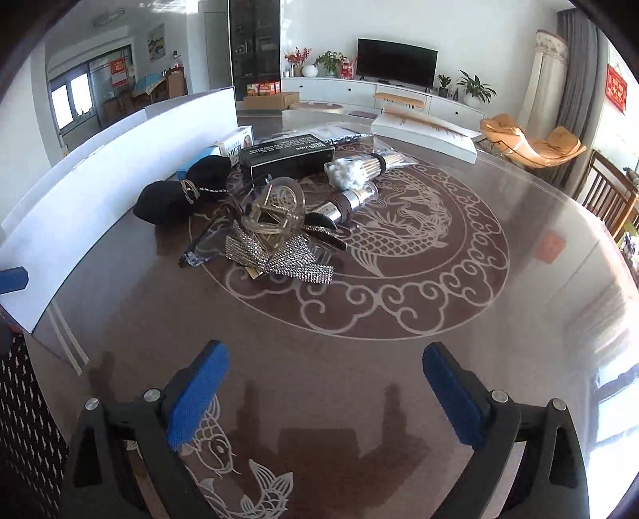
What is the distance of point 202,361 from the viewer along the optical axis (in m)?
0.087

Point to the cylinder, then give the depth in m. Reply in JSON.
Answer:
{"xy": [352, 200], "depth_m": 0.209}

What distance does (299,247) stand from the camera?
15.6 centimetres

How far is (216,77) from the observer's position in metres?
3.092

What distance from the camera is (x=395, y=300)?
0.169 m

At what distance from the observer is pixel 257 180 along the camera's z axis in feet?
0.809

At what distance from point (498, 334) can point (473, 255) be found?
3.26 inches

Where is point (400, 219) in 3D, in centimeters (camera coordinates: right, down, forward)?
(7.6, -5.3, 22.9)

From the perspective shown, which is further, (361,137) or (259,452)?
(361,137)

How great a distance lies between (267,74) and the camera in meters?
2.349

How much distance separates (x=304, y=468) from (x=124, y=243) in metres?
0.272

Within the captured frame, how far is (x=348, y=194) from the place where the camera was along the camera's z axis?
0.210m

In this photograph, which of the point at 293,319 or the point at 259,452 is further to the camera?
the point at 293,319

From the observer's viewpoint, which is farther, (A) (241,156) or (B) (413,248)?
(A) (241,156)

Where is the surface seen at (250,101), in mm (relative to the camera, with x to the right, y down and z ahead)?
(-875, -2083, 2329)

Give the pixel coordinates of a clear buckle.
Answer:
(276, 212)

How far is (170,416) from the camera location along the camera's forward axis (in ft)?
0.180

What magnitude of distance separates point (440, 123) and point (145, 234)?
0.531m

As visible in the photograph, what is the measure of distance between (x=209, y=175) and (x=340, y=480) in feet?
0.875
